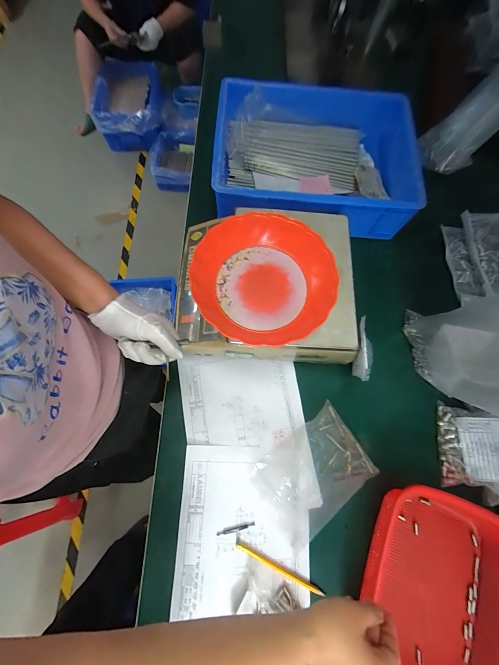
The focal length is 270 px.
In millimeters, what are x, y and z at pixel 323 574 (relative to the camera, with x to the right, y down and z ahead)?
(113, 371, 414)

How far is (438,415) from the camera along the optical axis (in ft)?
1.61

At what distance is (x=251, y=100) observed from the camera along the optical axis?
52.6cm

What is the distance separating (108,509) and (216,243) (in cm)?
110.6

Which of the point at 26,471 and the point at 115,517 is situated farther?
the point at 115,517

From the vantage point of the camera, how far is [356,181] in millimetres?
573

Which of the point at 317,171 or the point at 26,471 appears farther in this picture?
the point at 317,171

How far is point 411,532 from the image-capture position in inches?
17.13

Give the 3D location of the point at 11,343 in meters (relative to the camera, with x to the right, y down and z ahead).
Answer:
(-0.180, 0.009, 0.204)

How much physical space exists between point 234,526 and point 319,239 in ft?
1.56

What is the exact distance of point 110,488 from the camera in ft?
3.43

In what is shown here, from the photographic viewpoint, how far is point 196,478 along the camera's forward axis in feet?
1.48

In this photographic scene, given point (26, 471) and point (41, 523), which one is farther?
point (41, 523)

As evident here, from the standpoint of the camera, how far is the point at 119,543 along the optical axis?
88.5 centimetres

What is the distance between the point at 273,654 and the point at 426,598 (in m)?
0.33

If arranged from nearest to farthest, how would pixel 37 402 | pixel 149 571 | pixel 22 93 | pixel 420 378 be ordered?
pixel 37 402, pixel 149 571, pixel 420 378, pixel 22 93

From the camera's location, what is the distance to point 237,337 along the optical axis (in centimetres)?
37.0

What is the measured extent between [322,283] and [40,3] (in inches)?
75.52

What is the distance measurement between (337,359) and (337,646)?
0.35 metres

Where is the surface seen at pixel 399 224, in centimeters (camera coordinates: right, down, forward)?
(30.6, -22.0, 54.9)

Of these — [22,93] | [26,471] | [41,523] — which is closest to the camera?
[26,471]

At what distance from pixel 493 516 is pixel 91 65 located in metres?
1.83

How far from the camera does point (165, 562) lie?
41.4cm
